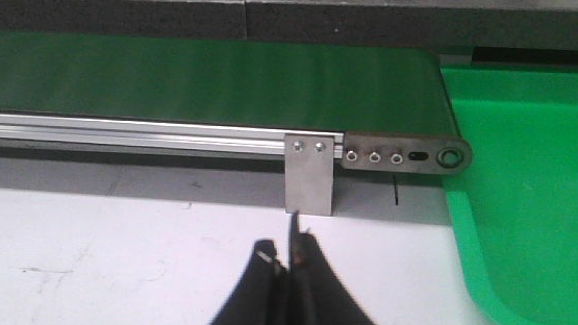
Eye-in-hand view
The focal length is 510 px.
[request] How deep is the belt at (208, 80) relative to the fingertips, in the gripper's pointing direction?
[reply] Along the gripper's pointing direction, the belt at (208, 80) lies ahead of the fingertips by 292 mm.
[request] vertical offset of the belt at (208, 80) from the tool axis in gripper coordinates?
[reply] The gripper's vertical error to the belt at (208, 80), expressed in its own frame, is 29 mm down.
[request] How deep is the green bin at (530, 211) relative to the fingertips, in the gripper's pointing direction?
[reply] Along the gripper's pointing direction, the green bin at (530, 211) lies ahead of the fingertips by 234 mm.
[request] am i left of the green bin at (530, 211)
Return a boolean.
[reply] True
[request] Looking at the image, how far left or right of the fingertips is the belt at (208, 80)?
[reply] Taken left-right from the claw, the belt at (208, 80) is located 59 mm left.
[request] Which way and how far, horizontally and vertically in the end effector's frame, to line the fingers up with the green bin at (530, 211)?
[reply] In the gripper's frame, pointing the fingers straight at the green bin at (530, 211) calls for a shift of 179 mm right and 112 mm down.
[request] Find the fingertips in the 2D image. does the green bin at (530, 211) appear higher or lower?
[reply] In the 2D image, the green bin at (530, 211) appears higher than the fingertips.
